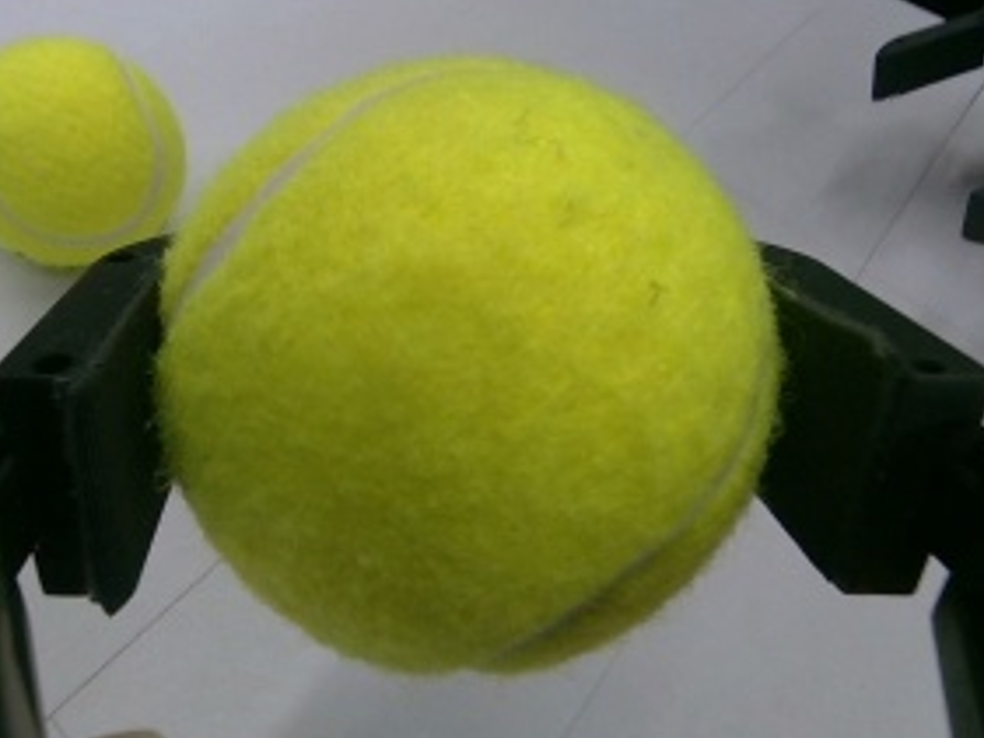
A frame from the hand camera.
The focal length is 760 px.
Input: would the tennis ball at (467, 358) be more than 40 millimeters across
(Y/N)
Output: Y
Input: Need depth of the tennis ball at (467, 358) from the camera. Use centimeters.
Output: It's 7.1 centimeters away.
